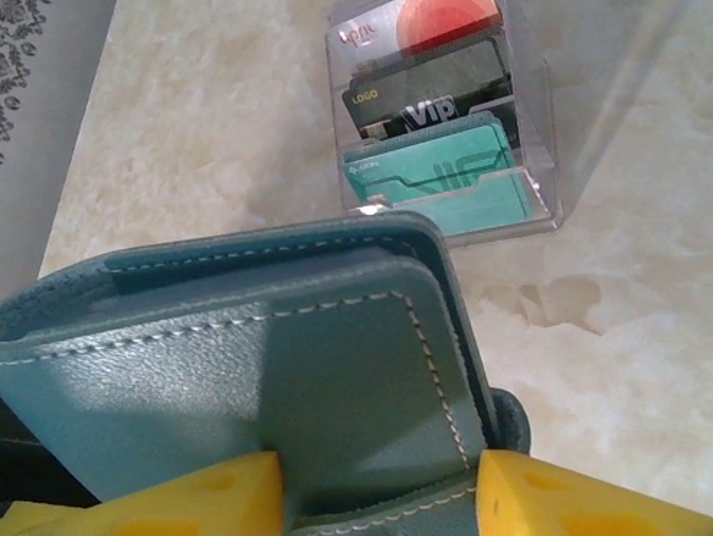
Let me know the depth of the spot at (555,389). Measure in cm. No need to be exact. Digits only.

27

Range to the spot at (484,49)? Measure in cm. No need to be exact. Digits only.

26

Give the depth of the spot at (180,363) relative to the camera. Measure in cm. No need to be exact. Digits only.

8

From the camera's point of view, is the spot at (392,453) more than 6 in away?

no

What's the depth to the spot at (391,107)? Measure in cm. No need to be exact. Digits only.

29

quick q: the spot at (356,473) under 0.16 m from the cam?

yes

